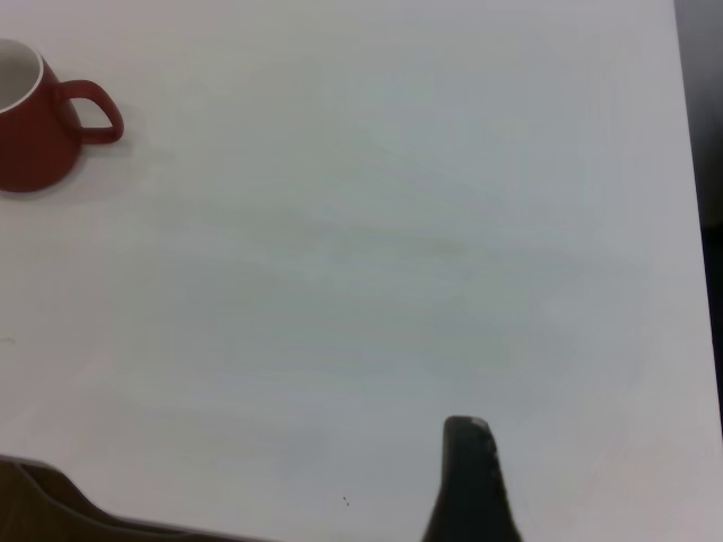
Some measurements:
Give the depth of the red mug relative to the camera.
50.3cm

